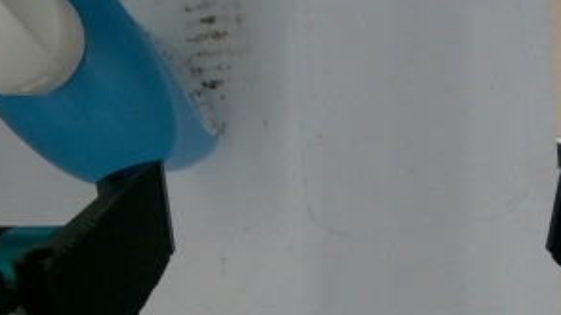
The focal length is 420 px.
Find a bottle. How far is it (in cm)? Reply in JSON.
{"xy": [35, 35], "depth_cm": 10.4}
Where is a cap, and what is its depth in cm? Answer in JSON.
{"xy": [4, 23], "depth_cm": 9.9}
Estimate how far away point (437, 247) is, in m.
0.319
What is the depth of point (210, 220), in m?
0.298
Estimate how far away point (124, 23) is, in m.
0.136
